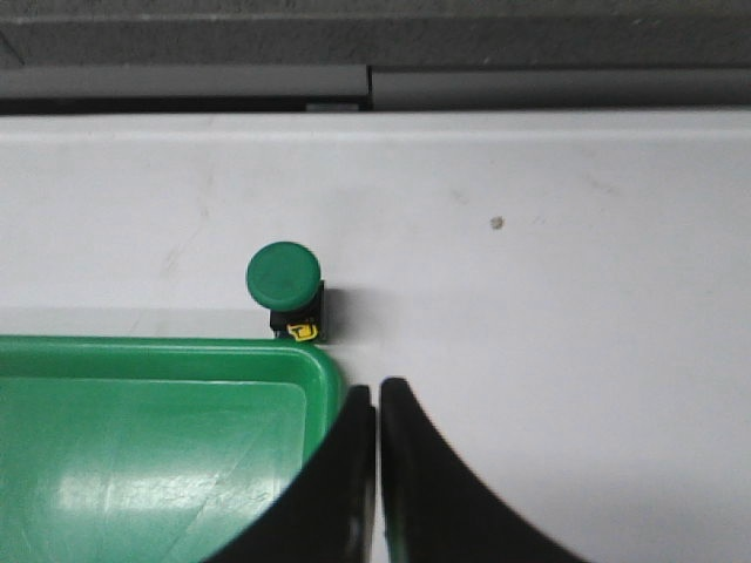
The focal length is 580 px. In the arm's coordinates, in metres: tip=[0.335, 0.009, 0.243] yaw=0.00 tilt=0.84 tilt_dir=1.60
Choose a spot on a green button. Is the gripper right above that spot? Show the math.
Green button: at (283, 278)
Going straight down, the gripper lands at: (402, 516)
Offset right in the image ≈ -0.055 m
Offset up in the image ≈ 0.105 m
Image right, in the arm's axes = (cos(yaw), sin(yaw)) = (cos(0.00), sin(0.00)) = (1.000, 0.000)
Image up, in the arm's axes = (-sin(yaw), cos(yaw)) = (0.000, 1.000)
Move = offset right * image right + offset up * image up = -0.055 * (1.000, 0.000) + 0.105 * (0.000, 1.000) = (-0.055, 0.105) m
Target = tip + move = (0.335, 0.009) + (-0.055, 0.105) = (0.280, 0.114) m
Length of the move = sqrt((-0.055)^2 + 0.105^2) = 0.119 m
Lined up (within 0.02 m)? 0.119 >= 0.02, so no
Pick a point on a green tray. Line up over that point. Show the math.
Green tray: at (144, 448)
Going straight down, the gripper lands at: (402, 516)
Offset right in the image ≈ -0.146 m
Offset up in the image ≈ 0.038 m
Image right, in the arm's axes = (cos(yaw), sin(yaw)) = (cos(0.00), sin(0.00)) = (1.000, 0.000)
Image up, in the arm's axes = (-sin(yaw), cos(yaw)) = (0.000, 1.000)
Move = offset right * image right + offset up * image up = -0.146 * (1.000, 0.000) + 0.038 * (0.000, 1.000) = (-0.146, 0.038) m
Target = tip + move = (0.335, 0.009) + (-0.146, 0.038) = (0.189, 0.047) m
Length of the move = sqrt((-0.146)^2 + 0.038^2) = 0.151 m
Lined up before moving (within 0.02 m)? 0.151 >= 0.02, so no
